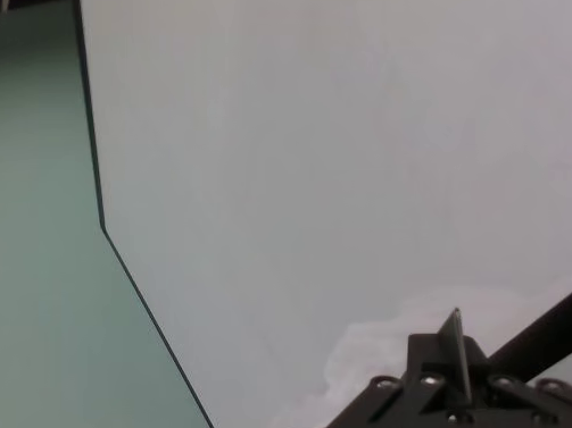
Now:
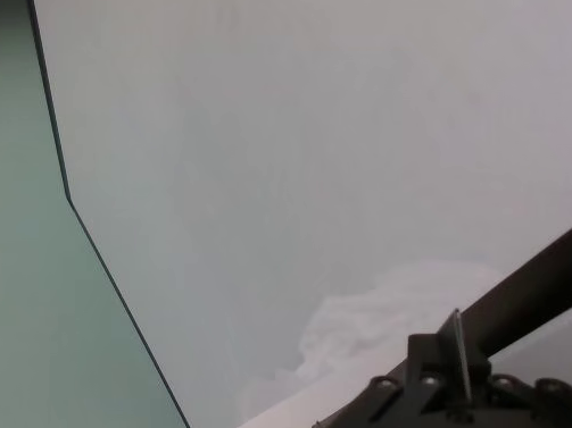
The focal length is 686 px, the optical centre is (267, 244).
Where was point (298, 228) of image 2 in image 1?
[386, 247]
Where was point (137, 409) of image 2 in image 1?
out of view
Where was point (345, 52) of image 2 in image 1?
[453, 73]
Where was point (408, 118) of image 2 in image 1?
[522, 130]
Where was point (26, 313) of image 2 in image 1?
[57, 356]
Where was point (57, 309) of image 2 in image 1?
[87, 351]
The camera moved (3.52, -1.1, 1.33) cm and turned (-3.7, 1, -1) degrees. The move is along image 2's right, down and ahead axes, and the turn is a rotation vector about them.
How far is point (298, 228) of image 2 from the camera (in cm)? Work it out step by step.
Same point in image 1: (386, 247)
Lens distortion: small
Without the rotation = (386, 247) rotated by (3.7, -1, 1) degrees = (374, 205)
Shift in x = 374 - 298 = 76 px
Pixels from centre = 374 - 267 = 107 px
Depth = (focal length * move right - pixels from centre * move ahead) / shift = (686 * 3.52 - 107 * 1.33) / 76 = (2414.72 - 142.31) / 76 = 2272.41 / 76 = 29.9 cm
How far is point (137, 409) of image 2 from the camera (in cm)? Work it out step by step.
Same point in image 1: out of view, so can't triangulate
Depth by eye ~ 153.7 cm
